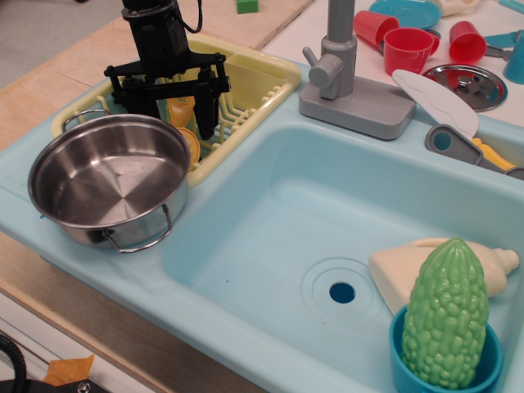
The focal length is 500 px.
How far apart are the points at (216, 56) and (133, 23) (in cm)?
6.7
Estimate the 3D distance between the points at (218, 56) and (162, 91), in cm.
5.6
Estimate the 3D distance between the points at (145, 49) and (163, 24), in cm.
2.6
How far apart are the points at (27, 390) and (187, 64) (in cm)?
26.9
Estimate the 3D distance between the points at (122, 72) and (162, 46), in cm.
4.5
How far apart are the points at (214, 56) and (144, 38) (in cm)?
5.6
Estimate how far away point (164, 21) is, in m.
0.377
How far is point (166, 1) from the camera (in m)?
0.383
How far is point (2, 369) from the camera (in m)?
0.258
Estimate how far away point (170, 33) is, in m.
0.387
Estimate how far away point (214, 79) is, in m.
0.409
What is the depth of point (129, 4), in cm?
37.2
